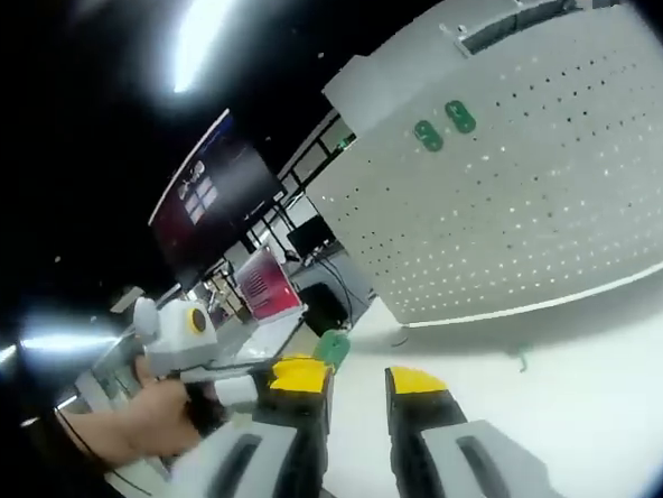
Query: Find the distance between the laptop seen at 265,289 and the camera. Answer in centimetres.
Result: 82.3 cm
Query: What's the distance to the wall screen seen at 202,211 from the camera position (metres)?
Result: 0.704 m
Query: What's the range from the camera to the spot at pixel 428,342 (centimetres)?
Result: 40.3 cm
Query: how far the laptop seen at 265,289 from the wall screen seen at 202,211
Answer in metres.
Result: 0.357 m
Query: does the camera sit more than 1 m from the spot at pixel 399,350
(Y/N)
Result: N
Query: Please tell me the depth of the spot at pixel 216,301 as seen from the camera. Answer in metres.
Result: 4.561 m
